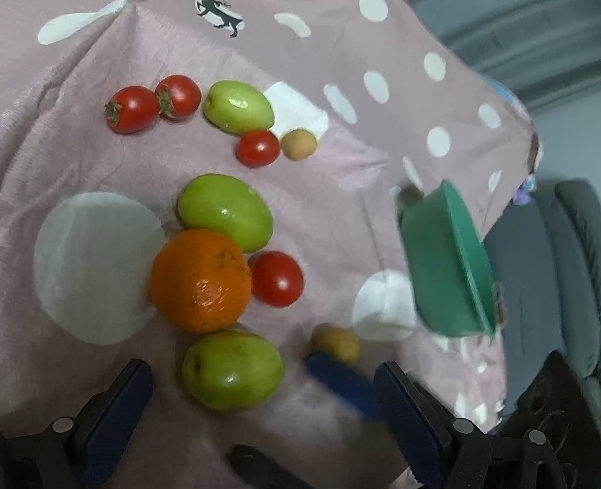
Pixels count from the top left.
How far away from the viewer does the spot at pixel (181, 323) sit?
4.1 inches
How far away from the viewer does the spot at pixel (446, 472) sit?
2.1 inches
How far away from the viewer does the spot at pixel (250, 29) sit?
11.6 inches
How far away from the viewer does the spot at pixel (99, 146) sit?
4.9 inches
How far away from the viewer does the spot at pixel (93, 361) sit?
3.5 inches
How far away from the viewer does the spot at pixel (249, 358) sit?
4.3 inches
